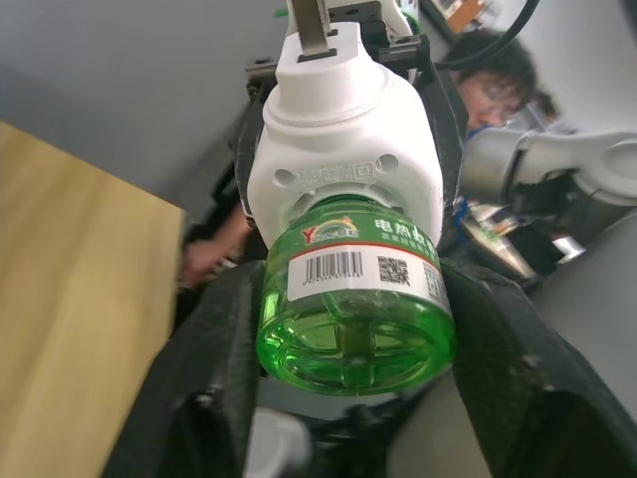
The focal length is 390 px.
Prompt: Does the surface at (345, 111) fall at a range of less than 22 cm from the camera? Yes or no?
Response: yes

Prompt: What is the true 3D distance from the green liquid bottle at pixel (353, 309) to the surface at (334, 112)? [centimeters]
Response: approximately 5 cm

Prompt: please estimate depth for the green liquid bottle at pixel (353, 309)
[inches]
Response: approximately 3 in

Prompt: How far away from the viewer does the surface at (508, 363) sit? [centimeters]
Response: approximately 6 cm

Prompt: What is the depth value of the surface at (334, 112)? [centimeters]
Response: approximately 9 cm

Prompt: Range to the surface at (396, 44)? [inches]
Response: approximately 6 in

